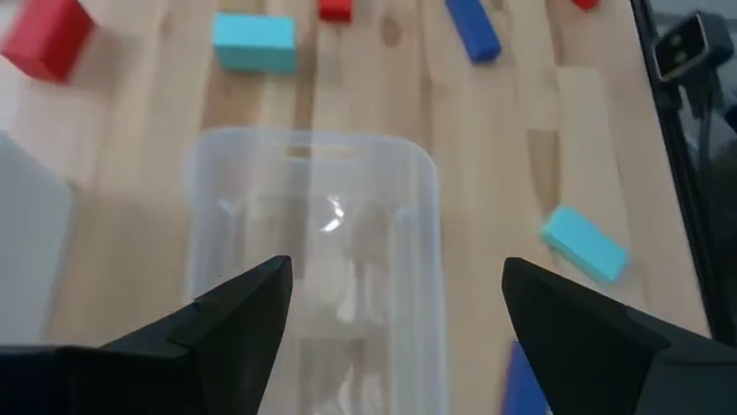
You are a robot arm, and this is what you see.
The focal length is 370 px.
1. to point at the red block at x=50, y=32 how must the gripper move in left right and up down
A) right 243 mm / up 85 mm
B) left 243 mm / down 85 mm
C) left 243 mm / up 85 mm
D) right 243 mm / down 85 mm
C
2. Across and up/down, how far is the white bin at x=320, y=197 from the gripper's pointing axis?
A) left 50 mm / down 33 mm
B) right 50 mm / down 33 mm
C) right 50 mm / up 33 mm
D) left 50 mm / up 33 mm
A
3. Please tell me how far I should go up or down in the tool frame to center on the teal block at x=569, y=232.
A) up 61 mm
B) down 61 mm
B
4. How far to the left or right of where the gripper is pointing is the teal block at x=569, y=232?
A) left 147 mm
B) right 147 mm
B
